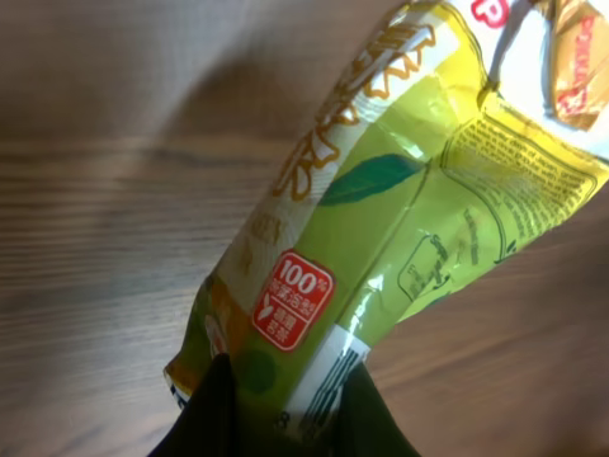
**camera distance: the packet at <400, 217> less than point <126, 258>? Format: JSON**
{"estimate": true}

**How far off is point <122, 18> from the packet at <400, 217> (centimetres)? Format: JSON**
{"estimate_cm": 15.9}

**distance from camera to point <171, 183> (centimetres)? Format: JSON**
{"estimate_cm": 19.6}

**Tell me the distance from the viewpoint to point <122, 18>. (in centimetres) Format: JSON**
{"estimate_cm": 16.5}

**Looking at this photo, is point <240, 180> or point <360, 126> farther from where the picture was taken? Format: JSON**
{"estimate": "point <240, 180>"}

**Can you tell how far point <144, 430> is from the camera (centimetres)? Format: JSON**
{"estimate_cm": 24.0}

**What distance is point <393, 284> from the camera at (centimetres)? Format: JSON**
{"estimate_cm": 6.6}

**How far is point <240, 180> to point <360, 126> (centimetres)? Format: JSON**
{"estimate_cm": 14.2}

